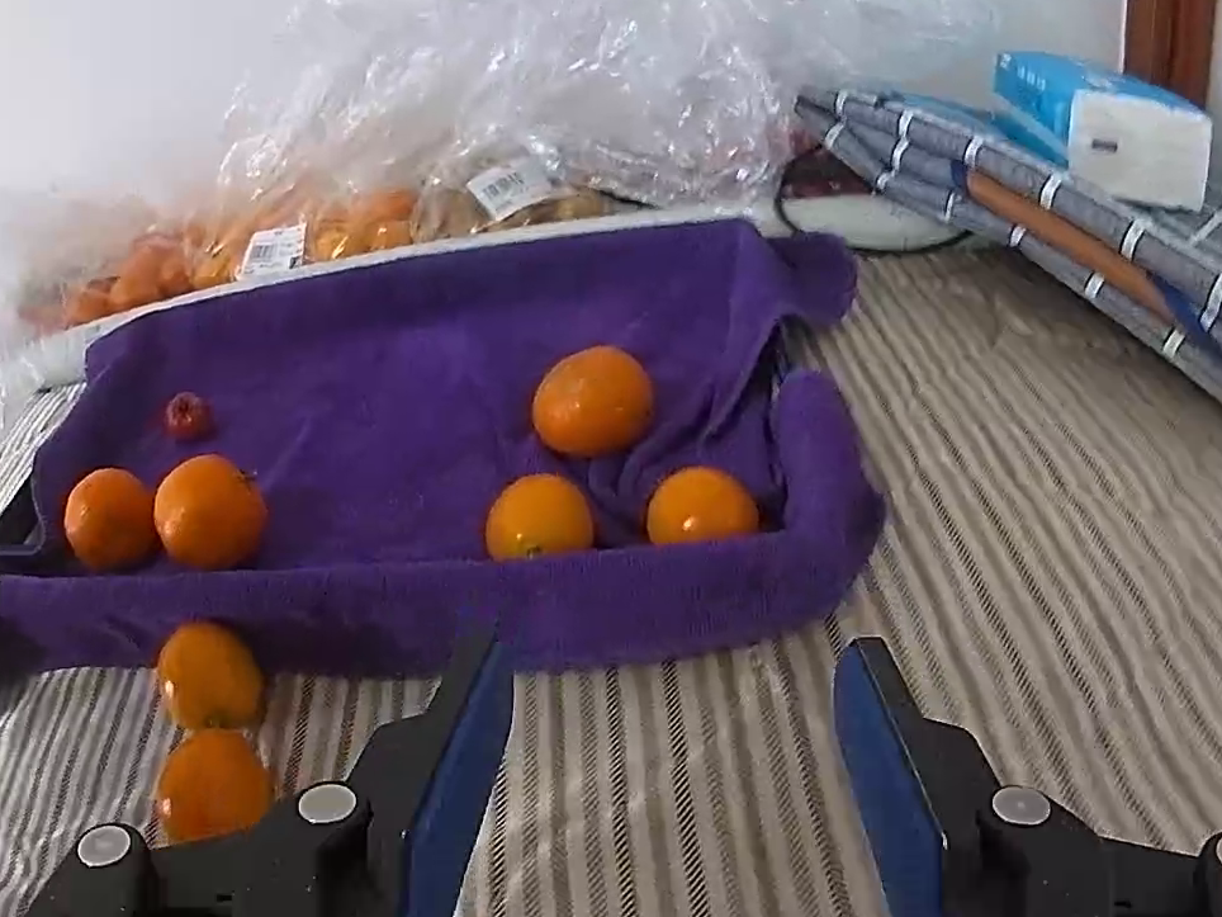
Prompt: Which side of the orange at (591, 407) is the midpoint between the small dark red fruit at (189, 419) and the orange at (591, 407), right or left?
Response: left

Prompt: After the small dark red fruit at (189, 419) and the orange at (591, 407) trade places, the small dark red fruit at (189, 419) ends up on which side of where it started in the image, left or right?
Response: right

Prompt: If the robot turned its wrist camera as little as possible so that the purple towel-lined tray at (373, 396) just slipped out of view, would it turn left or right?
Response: right

